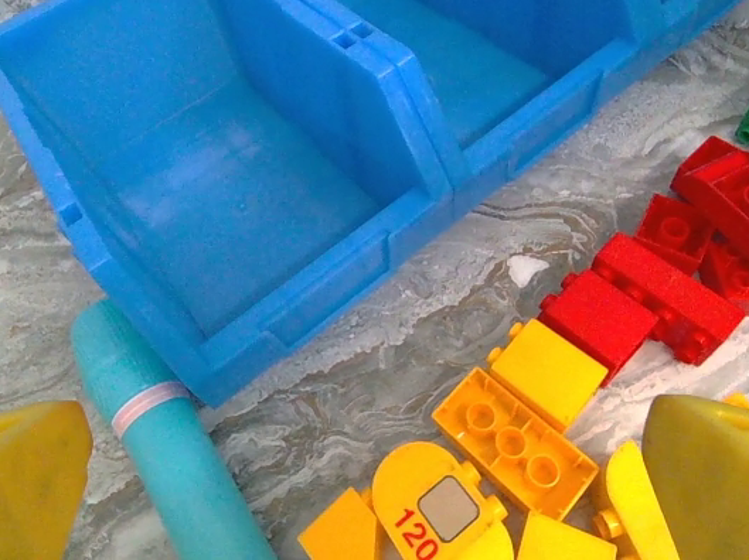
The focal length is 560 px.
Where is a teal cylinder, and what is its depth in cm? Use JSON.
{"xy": [159, 450], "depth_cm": 24.1}
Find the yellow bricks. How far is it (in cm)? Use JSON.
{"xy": [513, 434], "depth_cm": 24.0}
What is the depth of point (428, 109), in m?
0.26
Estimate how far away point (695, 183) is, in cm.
26.9
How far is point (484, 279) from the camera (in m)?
0.30
